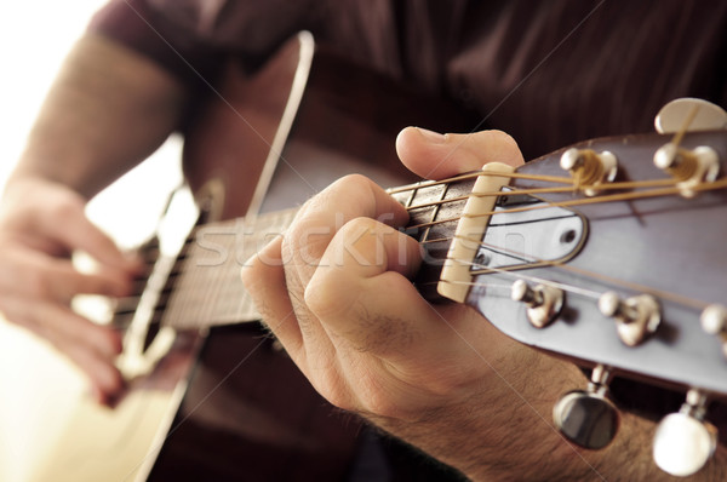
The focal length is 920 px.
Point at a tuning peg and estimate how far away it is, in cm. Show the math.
Position in the image: (588, 413)
Opposite edges: (580, 446), (601, 365)
Size in pixels = √((601 − 580)² + (446 − 365)²) = 84 px
Real size ≈ 2.4 cm
Distance = focal length × real size / size in pixels = 920 × 2.4 / 84 = 26.3 cm
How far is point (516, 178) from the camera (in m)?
0.31
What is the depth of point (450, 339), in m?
0.33
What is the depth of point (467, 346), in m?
0.33
